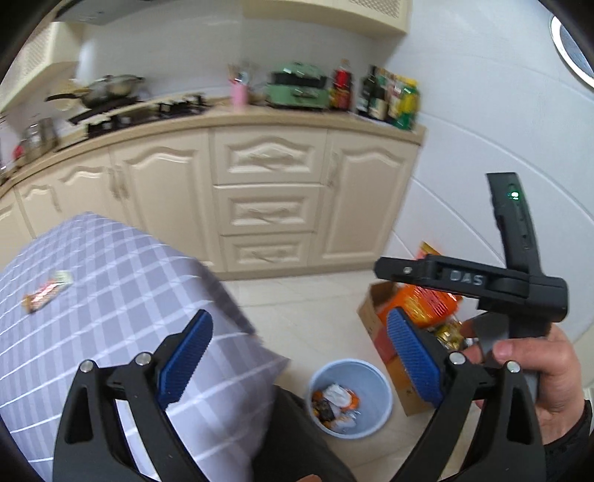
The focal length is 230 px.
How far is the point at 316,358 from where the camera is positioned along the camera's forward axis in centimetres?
86.1

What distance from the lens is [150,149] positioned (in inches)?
24.25

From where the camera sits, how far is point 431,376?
62 mm

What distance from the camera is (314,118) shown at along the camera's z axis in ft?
2.23

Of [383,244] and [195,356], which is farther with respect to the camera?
[383,244]

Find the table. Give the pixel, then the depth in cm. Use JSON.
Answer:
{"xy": [123, 260], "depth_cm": 21.7}

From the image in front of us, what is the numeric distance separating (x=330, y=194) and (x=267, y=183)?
0.844ft

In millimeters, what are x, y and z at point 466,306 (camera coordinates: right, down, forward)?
(601, 208, 640)

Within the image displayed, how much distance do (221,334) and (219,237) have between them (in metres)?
0.80

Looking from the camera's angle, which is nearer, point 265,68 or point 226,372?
point 226,372

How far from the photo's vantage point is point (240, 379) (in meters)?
0.15

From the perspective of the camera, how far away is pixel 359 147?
77.3 cm

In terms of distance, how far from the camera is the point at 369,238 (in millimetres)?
1095

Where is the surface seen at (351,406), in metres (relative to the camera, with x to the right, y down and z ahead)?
(0.183, 0.556, 0.645)

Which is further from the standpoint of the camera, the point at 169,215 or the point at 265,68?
the point at 265,68

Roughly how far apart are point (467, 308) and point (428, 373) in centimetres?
81.4

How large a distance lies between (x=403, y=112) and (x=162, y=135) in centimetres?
92.5

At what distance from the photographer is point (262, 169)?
2.517ft

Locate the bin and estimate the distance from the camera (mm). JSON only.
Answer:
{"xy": [351, 399], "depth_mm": 662}
